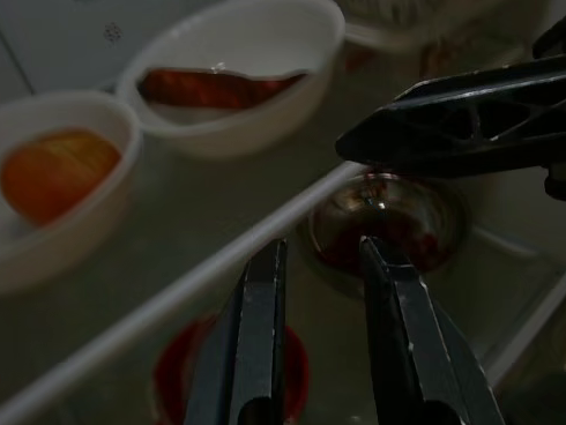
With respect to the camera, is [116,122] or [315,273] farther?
[315,273]

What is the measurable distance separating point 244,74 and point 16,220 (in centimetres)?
17.2

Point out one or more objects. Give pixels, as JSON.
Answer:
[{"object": "glass shelf", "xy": [187, 209]}]

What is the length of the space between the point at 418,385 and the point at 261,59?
0.321m

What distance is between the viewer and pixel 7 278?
0.236 metres

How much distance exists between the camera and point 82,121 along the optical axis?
0.308m

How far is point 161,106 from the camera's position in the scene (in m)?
0.331

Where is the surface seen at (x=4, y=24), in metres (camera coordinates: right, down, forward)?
(-0.223, -0.150, 0.373)

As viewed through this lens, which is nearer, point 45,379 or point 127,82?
point 45,379

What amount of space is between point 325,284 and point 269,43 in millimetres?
262

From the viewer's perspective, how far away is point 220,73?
0.322 m

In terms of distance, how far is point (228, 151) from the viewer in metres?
0.299

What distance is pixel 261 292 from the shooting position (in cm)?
8.3

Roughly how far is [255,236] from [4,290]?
0.433 feet

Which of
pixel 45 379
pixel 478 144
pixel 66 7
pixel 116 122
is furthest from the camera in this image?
pixel 66 7

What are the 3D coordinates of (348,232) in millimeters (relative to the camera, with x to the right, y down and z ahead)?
(70, 21, 502)

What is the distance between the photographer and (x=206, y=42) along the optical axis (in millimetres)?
360

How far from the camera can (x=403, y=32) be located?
0.302 m
